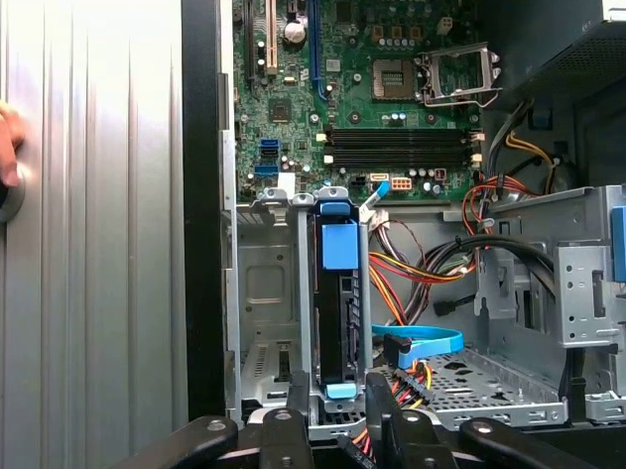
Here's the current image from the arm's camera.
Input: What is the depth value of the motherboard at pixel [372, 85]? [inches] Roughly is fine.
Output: 15 in.
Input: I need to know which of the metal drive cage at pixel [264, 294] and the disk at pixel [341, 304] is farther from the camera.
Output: The metal drive cage.
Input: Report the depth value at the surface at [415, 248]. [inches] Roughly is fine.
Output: 15 in.
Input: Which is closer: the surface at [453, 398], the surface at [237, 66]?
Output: The surface at [453, 398].
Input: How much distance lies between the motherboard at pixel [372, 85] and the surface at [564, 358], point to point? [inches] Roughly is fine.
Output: 11 in.
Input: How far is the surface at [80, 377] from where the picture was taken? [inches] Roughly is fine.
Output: 15 in.
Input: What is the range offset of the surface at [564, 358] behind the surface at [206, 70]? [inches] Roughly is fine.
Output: 3 in.
